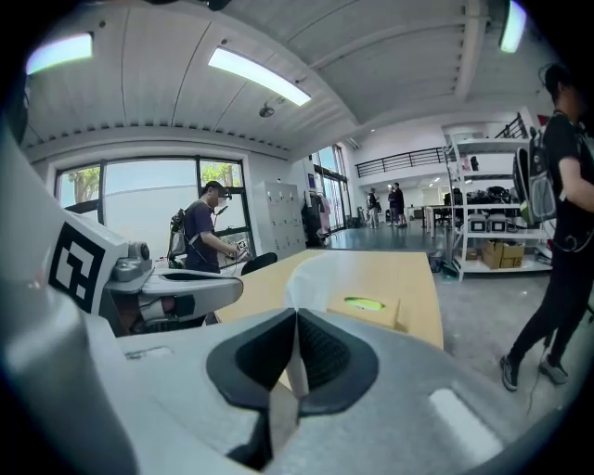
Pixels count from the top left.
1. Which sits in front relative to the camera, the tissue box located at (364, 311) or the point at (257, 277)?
The tissue box located at (364, 311) is closer to the camera.
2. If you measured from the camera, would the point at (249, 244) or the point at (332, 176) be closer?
It looks like the point at (249, 244) is nearer.
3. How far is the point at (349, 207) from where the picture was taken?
That's 5.26m.
